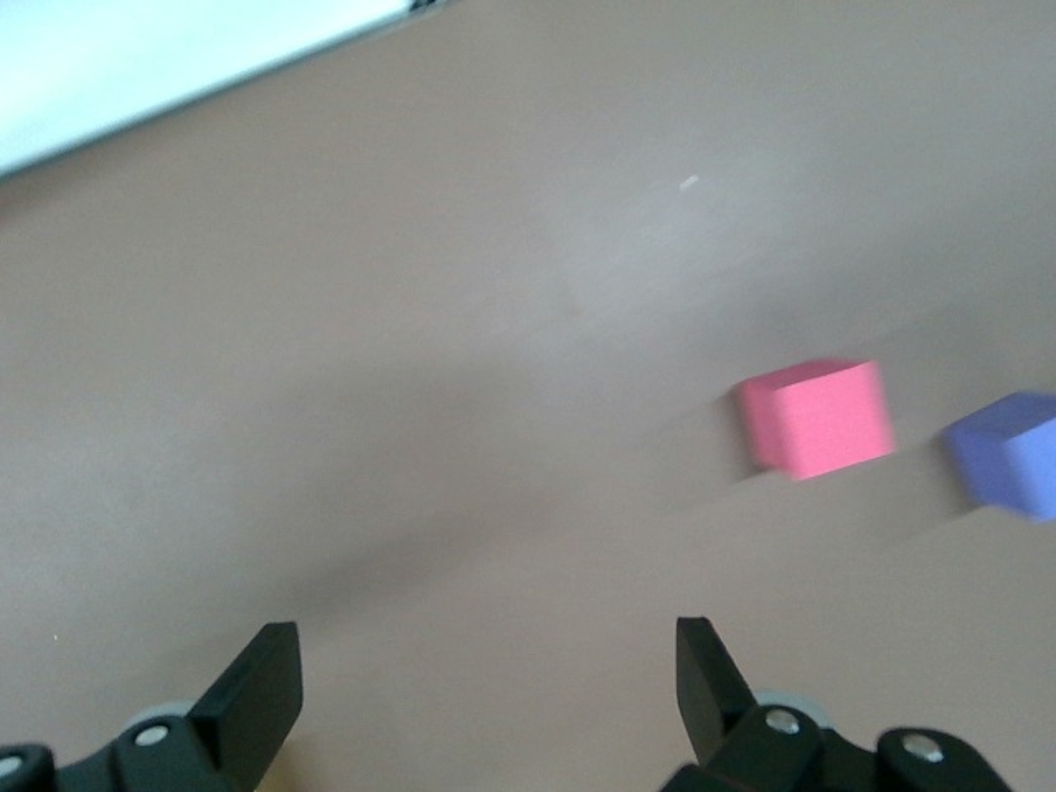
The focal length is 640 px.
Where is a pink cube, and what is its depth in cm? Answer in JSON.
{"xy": [814, 416], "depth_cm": 38.6}
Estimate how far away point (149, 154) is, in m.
0.408
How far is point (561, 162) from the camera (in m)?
0.422
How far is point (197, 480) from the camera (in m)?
0.426
